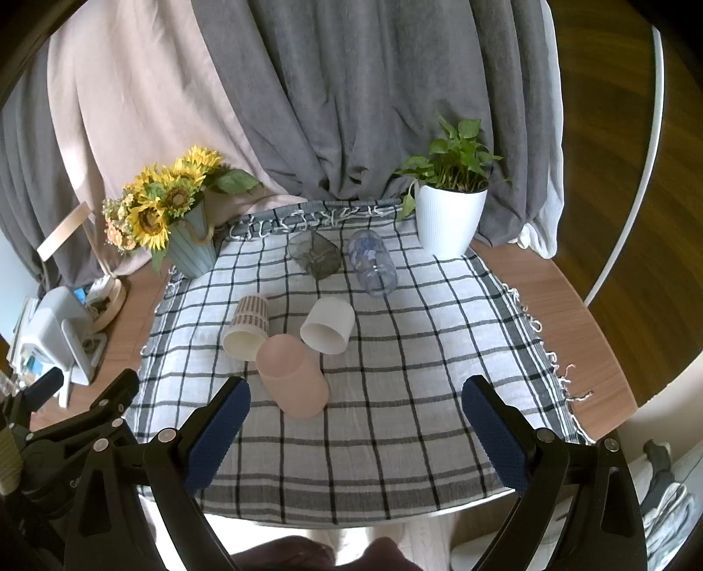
- the point at [476, 124] camera range: 39 centimeters.
- depth reading for the point at [283, 227]: 64 centimeters.
- lens-to-point at [139, 426] distance: 31 centimeters.
- the point at [382, 491] distance from lens: 26 centimeters.
- Euclidean the point at [310, 446]–the point at [382, 491]: 11 centimeters.
